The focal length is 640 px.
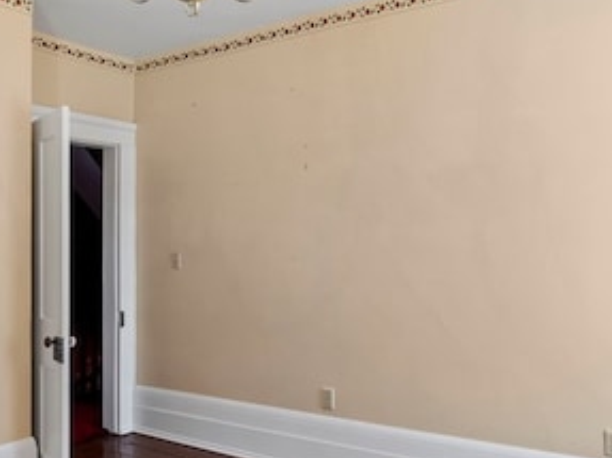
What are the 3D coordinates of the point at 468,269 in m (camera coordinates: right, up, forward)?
(0.88, -0.22, 3.51)

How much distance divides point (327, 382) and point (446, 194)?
1.38 metres

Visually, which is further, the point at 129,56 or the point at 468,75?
the point at 129,56

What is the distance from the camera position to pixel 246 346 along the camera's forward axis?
4.35 metres

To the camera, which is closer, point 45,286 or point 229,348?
point 45,286

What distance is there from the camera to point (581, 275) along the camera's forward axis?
10.5ft

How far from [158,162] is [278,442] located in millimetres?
2210

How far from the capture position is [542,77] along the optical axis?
10.8 feet

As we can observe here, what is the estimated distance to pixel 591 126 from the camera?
10.4ft

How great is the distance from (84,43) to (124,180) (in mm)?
1023

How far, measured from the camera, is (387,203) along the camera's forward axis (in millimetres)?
3777

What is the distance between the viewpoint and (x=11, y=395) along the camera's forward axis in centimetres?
357

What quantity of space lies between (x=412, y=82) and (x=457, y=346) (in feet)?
4.95

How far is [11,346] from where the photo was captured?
3574 millimetres

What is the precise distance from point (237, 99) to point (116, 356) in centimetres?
214

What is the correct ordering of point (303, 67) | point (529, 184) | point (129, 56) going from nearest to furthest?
point (529, 184) < point (303, 67) < point (129, 56)

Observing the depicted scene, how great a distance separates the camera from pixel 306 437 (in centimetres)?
403

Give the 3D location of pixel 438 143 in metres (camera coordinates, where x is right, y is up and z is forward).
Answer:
(0.73, 0.48, 3.61)

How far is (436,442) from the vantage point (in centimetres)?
356

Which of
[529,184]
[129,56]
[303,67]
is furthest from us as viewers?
[129,56]

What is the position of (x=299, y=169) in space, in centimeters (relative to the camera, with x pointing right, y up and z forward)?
(-5, 38, 413)

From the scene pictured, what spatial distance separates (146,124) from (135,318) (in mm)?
1495

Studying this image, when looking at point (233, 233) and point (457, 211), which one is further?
point (233, 233)
